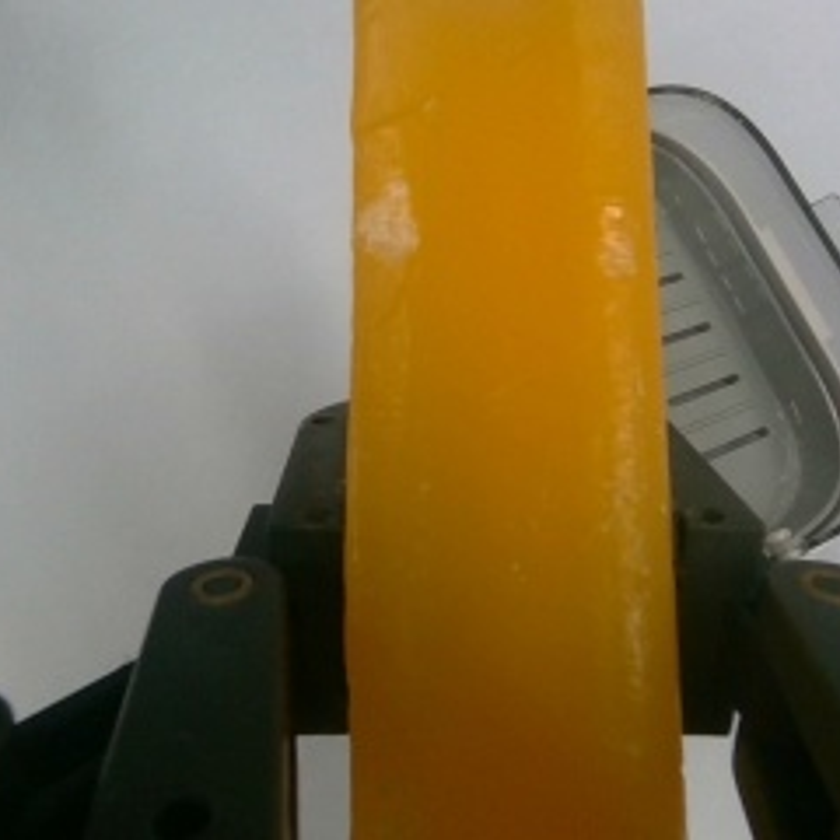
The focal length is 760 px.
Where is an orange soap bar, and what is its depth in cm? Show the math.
Location: (512, 544)
Endpoints: (351, 420), (663, 420)
Size in pixels = 663 − 351 = 312 px
Physical size ≈ 2.9 cm
Depth = focal length × physical size / size in pixels = 760 × 2.9 / 312 = 7.1 cm
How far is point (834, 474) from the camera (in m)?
0.19
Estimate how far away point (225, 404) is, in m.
0.24
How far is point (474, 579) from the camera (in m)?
0.07
